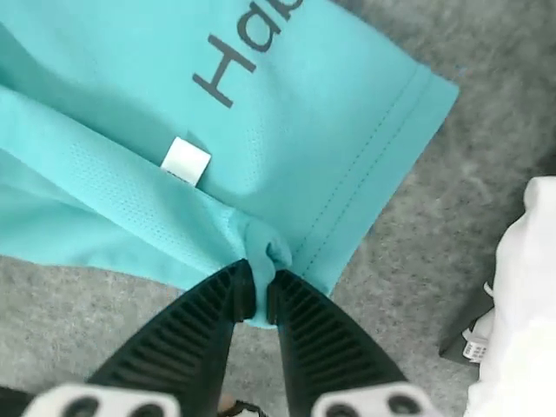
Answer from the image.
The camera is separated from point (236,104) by 5.9 inches.
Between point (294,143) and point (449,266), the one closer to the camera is point (294,143).
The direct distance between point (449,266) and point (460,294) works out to 0.8 inches.
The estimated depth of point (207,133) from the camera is 6.1 inches.
